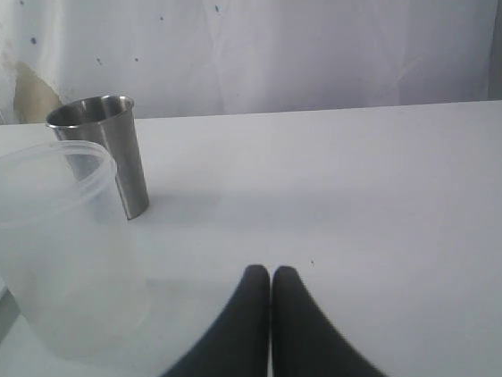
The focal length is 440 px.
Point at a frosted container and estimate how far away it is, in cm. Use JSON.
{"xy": [54, 225], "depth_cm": 24.7}
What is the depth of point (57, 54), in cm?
76.6
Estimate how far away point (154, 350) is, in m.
0.315
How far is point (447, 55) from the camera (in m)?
0.686
